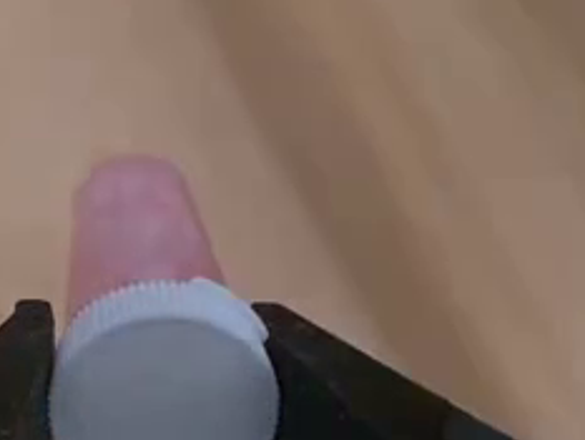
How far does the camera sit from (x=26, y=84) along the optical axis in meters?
0.266

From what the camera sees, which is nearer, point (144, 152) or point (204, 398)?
point (204, 398)

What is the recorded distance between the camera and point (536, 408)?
0.307m

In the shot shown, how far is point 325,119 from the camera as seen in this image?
0.952 ft

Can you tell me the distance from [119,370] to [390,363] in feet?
0.718

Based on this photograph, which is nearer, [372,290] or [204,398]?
[204,398]

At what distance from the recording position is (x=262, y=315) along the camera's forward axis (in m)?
0.105

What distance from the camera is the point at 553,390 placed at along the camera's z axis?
0.308 metres

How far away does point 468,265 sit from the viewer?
302 mm

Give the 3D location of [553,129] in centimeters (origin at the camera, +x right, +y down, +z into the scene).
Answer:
(8.6, -3.1, 30.9)

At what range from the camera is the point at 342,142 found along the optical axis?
0.956 ft

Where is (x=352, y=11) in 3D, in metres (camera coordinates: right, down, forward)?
(0.019, -0.072, 0.293)

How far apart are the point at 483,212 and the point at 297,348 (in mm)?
220

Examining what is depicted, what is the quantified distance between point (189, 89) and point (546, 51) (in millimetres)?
124

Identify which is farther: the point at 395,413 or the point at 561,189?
the point at 561,189

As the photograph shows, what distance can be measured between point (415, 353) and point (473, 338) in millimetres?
20

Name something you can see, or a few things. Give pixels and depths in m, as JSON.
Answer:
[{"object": "small pinkish white-capped bottle", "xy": [141, 340], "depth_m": 0.084}]

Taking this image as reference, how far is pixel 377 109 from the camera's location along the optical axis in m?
0.295
